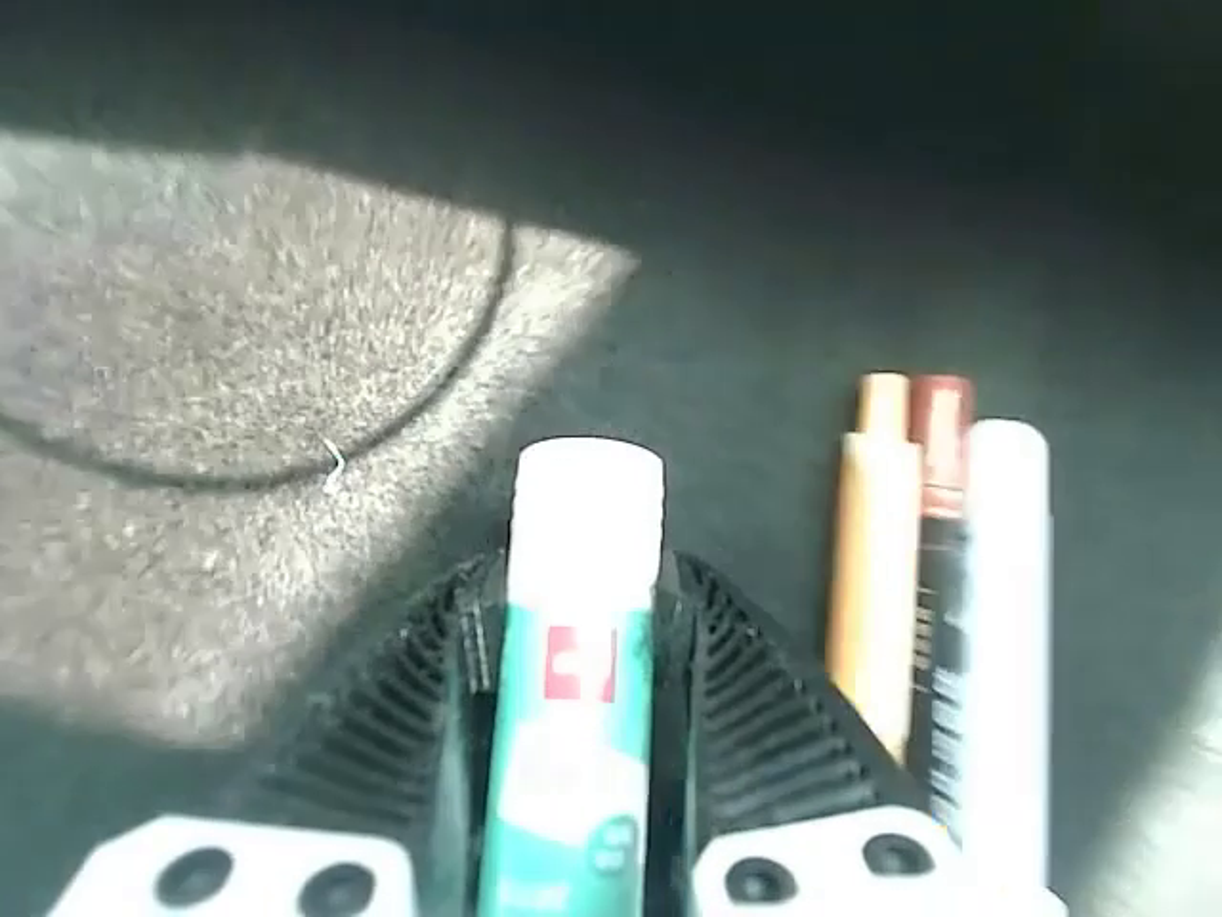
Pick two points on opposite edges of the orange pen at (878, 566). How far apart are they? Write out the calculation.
Real span ≈ 1.5 cm
Opposite edges: (833, 564), (917, 569)
Span in the image = √((917 − 833)² + (569 − 564)²) = 84 px
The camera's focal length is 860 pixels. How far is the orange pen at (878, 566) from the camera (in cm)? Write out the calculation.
Depth = focal length × real span ÷ span in the image = 860 × 1.5 ÷ 84 = 15.4 cm
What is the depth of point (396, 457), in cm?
16.4
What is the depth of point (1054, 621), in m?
0.17
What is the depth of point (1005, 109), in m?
0.19
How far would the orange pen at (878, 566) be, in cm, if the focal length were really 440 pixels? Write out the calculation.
Depth = focal length × real span ÷ span in the image = 440 × 1.5 ÷ 84 = 7.9 cm
